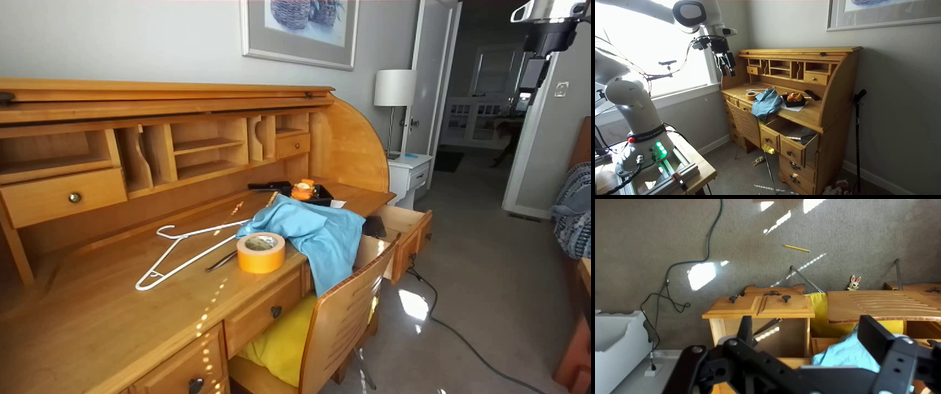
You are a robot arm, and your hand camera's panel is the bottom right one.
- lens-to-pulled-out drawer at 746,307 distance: 0.7 m
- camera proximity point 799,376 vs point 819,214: point 799,376
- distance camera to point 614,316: 1.5 m
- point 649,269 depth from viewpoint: 1.4 m
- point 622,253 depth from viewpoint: 1.4 m
